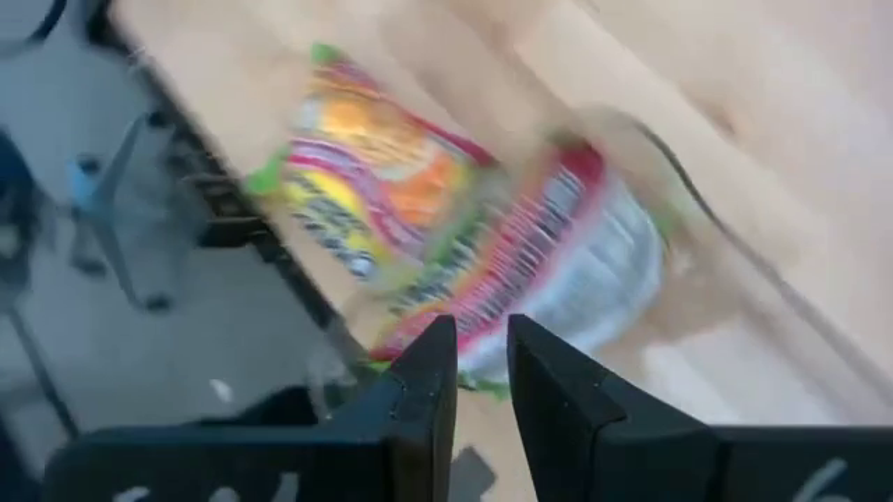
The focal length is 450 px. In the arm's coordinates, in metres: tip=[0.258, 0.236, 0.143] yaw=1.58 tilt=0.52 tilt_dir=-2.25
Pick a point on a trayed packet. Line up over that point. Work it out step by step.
Trayed packet: at (560, 265)
Spot straight below the gripper: (545, 295)
Offset right in the image ~ 0.005 m
Offset up in the image ~ 0.011 m
Image right, in the arm's axes = (cos(yaw), sin(yaw)) = (cos(1.58), sin(1.58)) = (-0.009, 1.000)
Image up, in the arm's axes = (-sin(yaw), cos(yaw)) = (-1.000, -0.009)
Move = offset right * image right + offset up * image up = 0.005 * (-0.009, 1.000) + 0.011 * (-1.000, -0.009) = (-0.011, 0.005) m
Target = tip + move = (0.258, 0.236) + (-0.011, 0.005) = (0.247, 0.241) m
Length of the move = sqrt((-0.011)**2 + 0.005**2) = 0.012 m
Lined up to begin with (within 0.02 m)? 0.012 < 0.02, so yes
